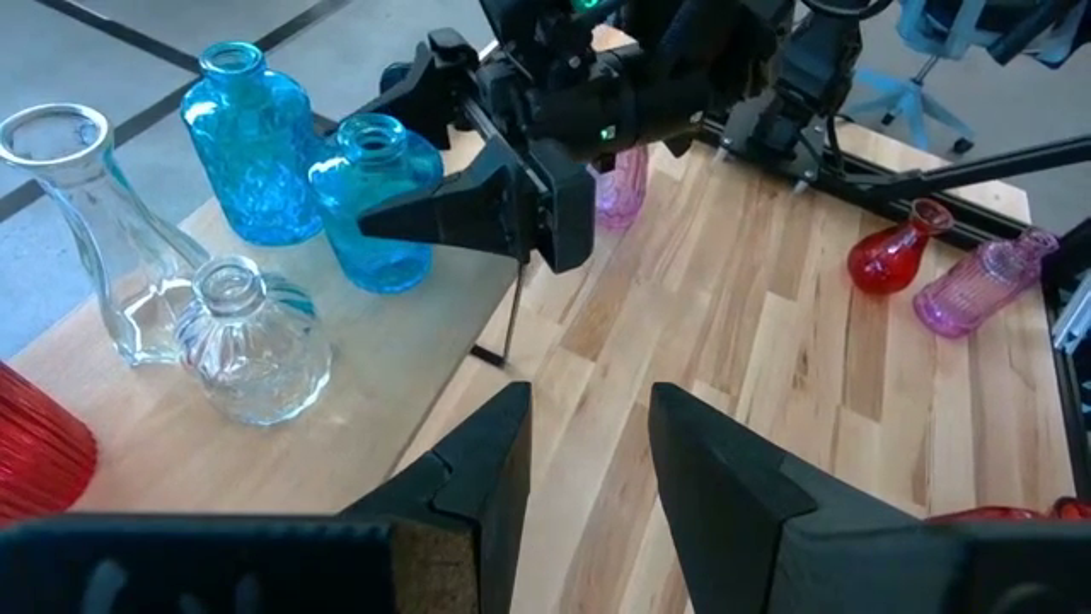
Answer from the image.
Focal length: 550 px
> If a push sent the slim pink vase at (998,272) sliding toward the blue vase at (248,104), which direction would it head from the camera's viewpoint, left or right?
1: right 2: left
2
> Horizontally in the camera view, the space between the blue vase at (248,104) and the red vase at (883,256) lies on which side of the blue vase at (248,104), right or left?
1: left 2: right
2
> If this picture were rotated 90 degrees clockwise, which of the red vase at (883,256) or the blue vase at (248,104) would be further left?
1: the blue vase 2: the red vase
2
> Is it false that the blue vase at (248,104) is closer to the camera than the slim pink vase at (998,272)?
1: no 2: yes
1
